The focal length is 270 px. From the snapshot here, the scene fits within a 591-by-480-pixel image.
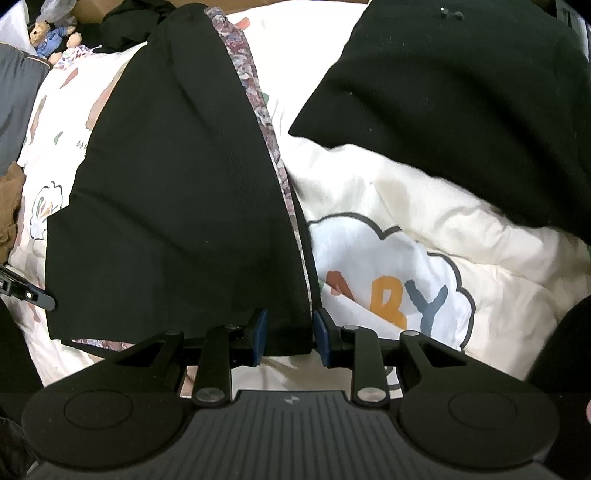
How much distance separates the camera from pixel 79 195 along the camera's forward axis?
286 mm

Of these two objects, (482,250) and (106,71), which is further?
(106,71)

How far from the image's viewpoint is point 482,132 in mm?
132

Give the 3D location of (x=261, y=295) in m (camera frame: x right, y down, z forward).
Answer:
(-0.021, 0.030, 0.182)

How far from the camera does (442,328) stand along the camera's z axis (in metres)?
0.15

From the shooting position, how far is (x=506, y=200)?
0.456 ft

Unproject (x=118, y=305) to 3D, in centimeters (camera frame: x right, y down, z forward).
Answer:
(-16.6, 5.2, 22.0)

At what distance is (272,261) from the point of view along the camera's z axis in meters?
0.19

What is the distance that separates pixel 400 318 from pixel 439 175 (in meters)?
0.10

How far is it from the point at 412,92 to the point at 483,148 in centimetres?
6.2

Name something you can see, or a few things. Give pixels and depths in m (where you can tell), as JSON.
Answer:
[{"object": "brown cloth", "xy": [7, 210]}, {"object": "white quilt", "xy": [392, 237], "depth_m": 0.158}, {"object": "teddy bear", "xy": [48, 37]}]

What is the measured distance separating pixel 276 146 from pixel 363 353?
18.1 cm

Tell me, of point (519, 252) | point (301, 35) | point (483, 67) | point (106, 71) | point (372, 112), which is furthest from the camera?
point (106, 71)

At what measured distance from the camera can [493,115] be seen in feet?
0.41

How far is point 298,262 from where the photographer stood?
177mm

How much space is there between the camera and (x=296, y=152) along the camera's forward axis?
209mm

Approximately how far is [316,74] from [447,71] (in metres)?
0.16

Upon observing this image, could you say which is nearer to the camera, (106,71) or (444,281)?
(444,281)
